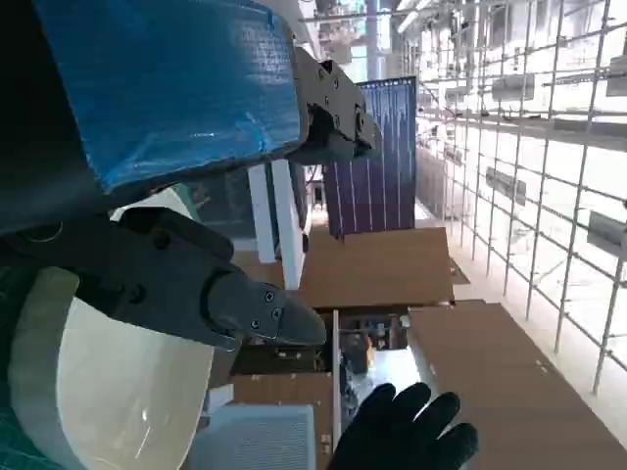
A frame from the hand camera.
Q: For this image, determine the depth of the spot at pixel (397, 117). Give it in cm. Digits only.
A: 146.1
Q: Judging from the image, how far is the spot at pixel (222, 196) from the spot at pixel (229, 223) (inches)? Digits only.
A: 5.2
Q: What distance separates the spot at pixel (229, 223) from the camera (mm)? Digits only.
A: 1783
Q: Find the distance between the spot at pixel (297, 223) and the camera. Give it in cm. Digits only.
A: 159.3
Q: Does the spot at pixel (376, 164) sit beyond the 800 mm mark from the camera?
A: yes
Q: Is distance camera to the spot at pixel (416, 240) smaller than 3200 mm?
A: no
